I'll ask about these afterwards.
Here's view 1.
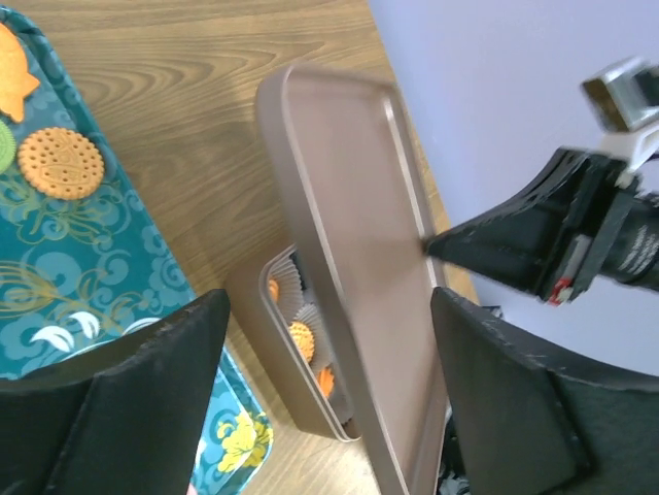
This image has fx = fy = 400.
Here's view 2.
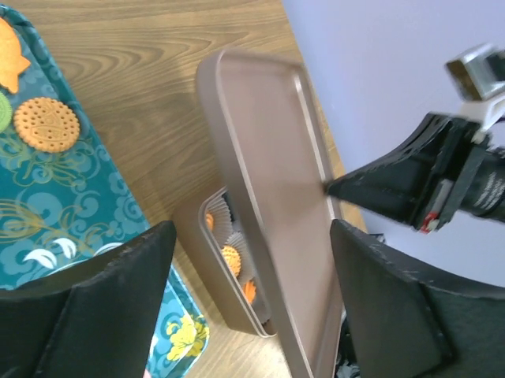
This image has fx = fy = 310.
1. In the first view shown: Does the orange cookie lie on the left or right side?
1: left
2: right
1
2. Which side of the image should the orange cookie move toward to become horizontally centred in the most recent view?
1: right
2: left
1
